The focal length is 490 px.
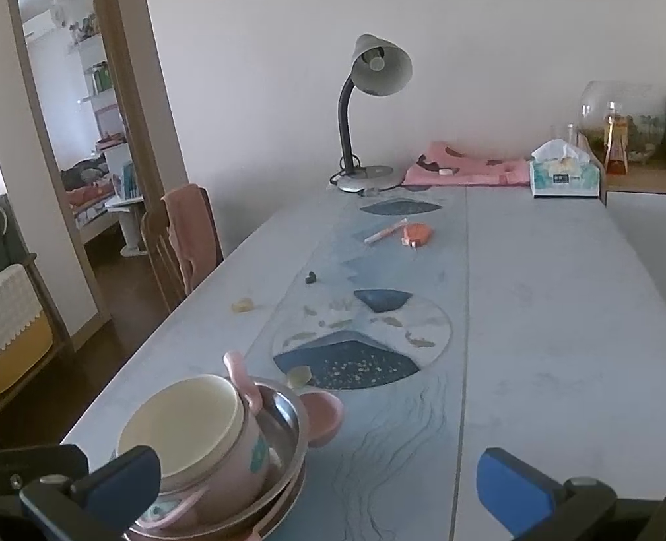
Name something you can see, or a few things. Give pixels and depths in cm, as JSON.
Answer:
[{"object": "table runner", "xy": [383, 317], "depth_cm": 69.6}, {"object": "steel bowl", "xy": [288, 425], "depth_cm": 38.9}]

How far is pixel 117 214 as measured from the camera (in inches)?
146.66

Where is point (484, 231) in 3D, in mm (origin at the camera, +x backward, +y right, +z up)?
(-920, 292, 79)

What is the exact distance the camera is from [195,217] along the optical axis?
5.126 feet

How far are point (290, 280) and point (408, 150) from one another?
0.78 m

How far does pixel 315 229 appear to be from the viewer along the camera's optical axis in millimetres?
1067

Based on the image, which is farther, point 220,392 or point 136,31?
point 136,31

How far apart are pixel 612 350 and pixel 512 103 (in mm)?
984

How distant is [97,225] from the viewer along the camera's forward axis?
3.62 m

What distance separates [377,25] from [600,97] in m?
0.65

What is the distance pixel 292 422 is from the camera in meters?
0.39

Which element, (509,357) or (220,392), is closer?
(220,392)

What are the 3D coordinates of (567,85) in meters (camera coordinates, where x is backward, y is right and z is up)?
(-1.237, 0.669, 0.553)

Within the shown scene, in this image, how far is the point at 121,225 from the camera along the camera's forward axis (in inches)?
139.04

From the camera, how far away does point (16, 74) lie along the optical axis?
1.93 m

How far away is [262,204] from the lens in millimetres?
1659

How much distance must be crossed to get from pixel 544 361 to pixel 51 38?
392.2cm

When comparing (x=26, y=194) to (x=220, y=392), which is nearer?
(x=220, y=392)
